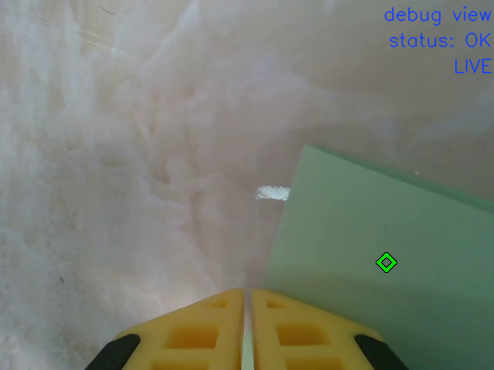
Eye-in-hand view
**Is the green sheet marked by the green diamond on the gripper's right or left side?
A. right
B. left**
A.

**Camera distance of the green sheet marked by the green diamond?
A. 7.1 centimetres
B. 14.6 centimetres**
A.

